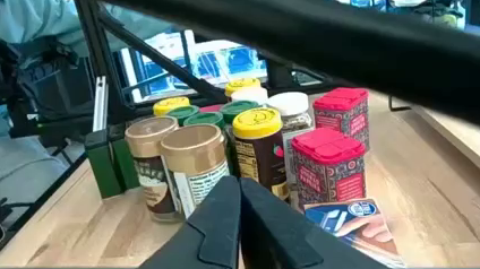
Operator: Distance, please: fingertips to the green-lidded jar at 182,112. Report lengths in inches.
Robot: around 13.1 inches
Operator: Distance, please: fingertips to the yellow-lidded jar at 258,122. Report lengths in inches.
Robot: around 9.9 inches
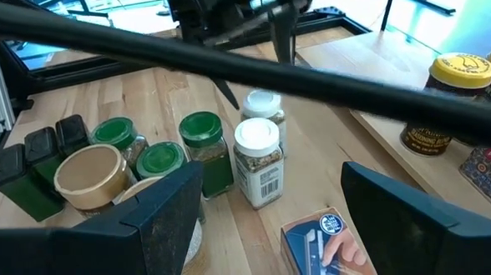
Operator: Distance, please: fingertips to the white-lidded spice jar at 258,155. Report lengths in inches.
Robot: around 5.7 inches
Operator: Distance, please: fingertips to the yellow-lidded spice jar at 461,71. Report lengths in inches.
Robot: around 9.1 inches
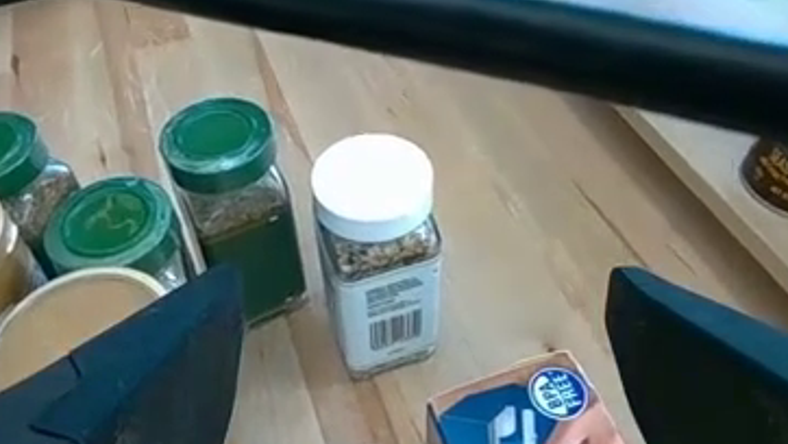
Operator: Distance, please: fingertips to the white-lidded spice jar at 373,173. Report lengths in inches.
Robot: around 5.8 inches
